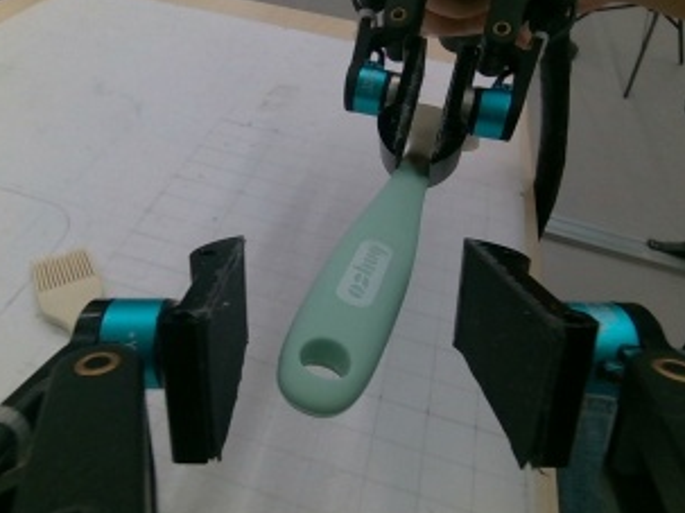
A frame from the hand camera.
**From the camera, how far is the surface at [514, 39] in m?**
0.152 m from the camera.

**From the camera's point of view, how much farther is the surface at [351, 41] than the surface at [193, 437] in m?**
By about 0.445 m.

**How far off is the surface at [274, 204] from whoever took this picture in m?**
About 0.325 m from the camera.

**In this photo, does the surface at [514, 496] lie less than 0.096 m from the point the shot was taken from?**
No.

